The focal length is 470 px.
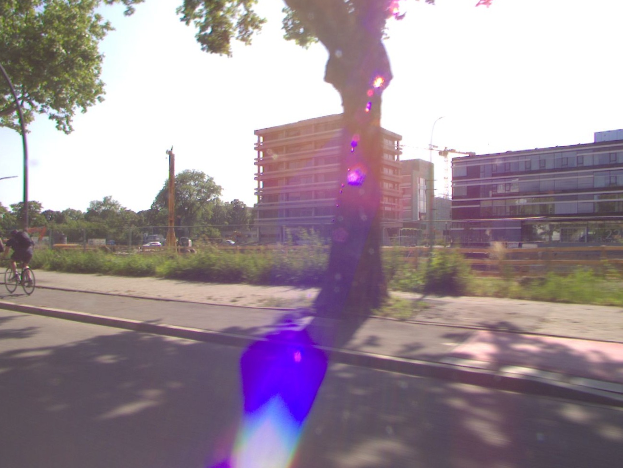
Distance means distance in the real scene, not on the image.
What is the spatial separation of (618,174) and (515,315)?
274 ft

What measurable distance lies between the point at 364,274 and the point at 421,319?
1371 millimetres

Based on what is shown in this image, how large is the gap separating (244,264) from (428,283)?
602cm

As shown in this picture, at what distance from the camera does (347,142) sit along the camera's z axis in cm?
894

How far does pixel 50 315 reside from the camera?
10.1 meters

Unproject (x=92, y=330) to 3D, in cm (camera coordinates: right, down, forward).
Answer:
(-385, 163, 834)

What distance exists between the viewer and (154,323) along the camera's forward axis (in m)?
8.37

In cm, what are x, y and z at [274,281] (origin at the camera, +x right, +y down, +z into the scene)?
(-112, 136, 1407)

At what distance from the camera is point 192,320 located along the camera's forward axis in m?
8.73

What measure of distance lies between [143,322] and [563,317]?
7.44 metres

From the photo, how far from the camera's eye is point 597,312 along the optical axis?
859 cm

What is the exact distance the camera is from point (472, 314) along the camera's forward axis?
326 inches

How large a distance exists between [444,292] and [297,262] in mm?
4822

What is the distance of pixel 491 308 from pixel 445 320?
167 centimetres

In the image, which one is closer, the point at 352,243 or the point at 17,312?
the point at 352,243

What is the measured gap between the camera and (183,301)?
10.8 meters

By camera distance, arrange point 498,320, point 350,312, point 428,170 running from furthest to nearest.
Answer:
1. point 428,170
2. point 350,312
3. point 498,320

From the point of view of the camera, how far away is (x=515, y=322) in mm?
7557

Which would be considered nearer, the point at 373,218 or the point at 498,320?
the point at 498,320

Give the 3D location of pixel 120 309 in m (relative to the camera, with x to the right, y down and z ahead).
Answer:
(-4.02, 1.53, 9.97)

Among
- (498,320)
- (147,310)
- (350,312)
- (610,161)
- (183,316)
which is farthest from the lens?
(610,161)

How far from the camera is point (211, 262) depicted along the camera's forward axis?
51.1 ft

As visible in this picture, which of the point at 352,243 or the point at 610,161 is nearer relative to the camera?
the point at 352,243
